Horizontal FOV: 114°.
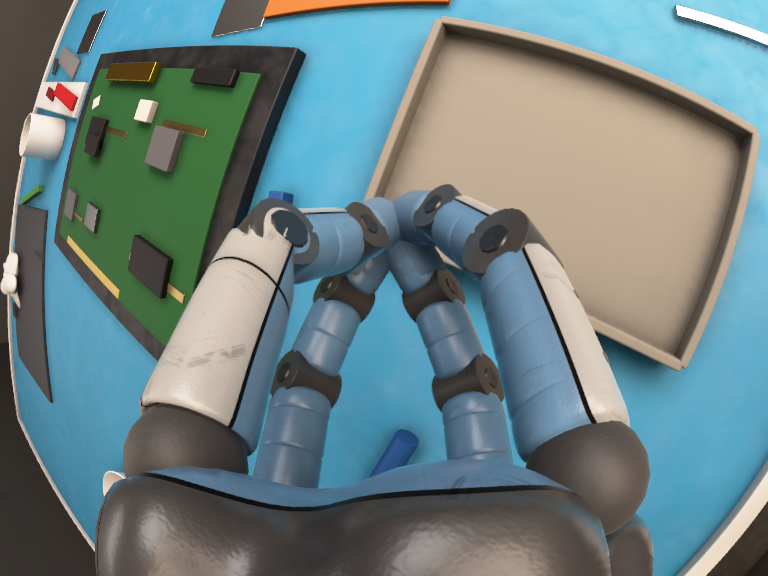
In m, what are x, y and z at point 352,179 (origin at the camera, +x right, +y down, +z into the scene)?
(-0.027, -0.094, 0.323)

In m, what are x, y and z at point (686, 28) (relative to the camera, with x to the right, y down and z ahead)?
(0.249, -0.213, 0.194)

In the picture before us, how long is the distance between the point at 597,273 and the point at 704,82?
7.39 inches

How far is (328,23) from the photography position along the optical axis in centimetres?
32.5

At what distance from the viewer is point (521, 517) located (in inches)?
1.03

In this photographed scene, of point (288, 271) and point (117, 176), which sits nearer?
point (288, 271)

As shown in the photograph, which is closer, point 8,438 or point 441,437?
point 441,437

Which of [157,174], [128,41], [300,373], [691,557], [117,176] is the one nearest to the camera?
[300,373]

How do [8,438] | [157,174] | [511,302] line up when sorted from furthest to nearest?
[8,438] > [157,174] > [511,302]

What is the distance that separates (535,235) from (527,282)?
1.4 cm

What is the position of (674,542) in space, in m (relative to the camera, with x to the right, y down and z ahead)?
(0.258, 0.226, 0.219)

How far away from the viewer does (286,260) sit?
0.240 feet

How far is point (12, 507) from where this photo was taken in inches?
30.16

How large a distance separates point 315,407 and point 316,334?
0.024 meters

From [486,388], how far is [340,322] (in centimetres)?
5.1

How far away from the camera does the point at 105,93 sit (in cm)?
47.9

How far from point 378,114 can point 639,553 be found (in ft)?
1.093

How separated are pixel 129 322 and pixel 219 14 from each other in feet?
1.441

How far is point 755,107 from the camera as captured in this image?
7.01 inches

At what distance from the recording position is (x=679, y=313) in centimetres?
21.6

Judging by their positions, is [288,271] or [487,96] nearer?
[288,271]

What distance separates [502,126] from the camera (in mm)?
260

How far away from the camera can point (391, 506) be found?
0.095ft
